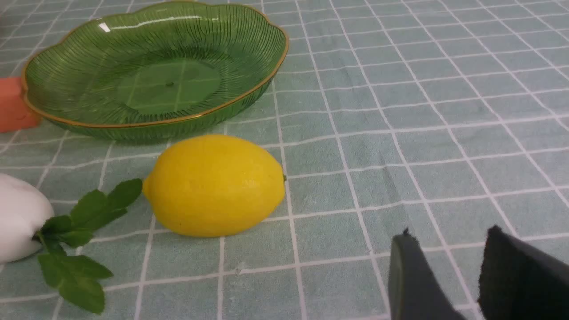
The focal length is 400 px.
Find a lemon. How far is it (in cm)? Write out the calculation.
Pixel: (214, 183)
Opposite edges: (144, 193), (282, 178)
Size in pixels = √((282 − 144)² + (193 − 178)²) = 139 px
Physical size ≈ 8.6 cm
Distance = focal length × physical size / size in pixels = 400 × 8.6 / 139 = 24.7 cm
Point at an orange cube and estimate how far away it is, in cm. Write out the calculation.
Pixel: (18, 118)
Opposite edges: (20, 78), (20, 128)
Size in pixels = 128 − 78 = 50 px
Physical size ≈ 4.5 cm
Distance = focal length × physical size / size in pixels = 400 × 4.5 / 50 = 36.0 cm
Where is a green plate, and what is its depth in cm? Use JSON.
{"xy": [162, 68], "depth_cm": 44.4}
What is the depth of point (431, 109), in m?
0.365
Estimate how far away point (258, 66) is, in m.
0.419
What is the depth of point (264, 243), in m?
0.265
